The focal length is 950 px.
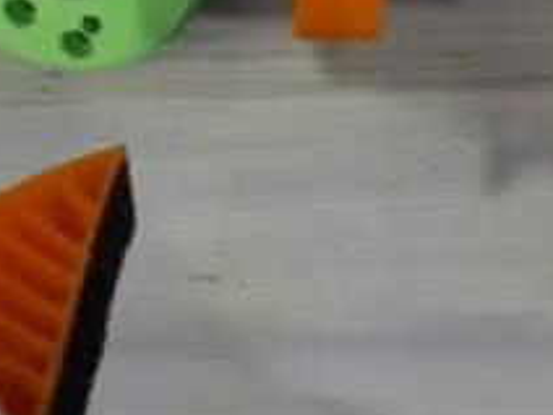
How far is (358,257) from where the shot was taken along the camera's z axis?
35.3 cm

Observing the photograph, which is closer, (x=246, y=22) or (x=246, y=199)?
(x=246, y=22)

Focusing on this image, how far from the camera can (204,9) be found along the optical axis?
306mm

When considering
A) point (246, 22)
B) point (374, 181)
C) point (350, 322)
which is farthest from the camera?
point (350, 322)

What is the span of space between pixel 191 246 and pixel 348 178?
0.215 ft

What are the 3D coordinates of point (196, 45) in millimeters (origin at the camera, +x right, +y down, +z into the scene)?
(-26, -53, 313)

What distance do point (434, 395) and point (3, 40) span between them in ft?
0.703

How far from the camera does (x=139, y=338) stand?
1.269 feet

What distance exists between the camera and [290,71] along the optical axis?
314 millimetres

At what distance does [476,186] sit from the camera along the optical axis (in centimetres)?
33.1

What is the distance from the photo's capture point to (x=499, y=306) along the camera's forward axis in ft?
1.177

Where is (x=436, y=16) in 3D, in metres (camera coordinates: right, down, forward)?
(0.051, -0.061, 0.298)

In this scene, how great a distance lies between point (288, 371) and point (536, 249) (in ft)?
0.367

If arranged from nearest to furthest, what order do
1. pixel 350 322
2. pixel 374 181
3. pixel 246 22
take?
pixel 246 22, pixel 374 181, pixel 350 322

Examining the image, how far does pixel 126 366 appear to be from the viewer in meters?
0.396

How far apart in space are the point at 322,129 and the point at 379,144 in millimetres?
21

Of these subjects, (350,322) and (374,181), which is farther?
(350,322)

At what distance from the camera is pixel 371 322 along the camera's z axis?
36.9 centimetres

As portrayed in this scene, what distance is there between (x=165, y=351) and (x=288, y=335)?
1.97 inches

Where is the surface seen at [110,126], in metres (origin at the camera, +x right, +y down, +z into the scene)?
(-0.057, -0.028, 0.334)

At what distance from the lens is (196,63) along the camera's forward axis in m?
0.317

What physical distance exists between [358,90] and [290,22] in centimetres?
3.3
